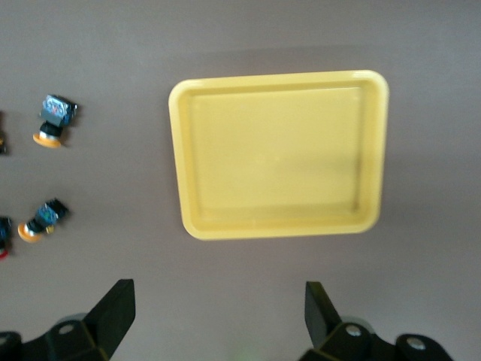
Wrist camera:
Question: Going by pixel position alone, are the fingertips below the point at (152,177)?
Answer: yes

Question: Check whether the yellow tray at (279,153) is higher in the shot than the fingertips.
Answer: yes

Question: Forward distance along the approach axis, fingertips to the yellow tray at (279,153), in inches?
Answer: 13

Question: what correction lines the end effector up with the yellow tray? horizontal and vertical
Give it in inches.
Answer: 3 right, 3 up

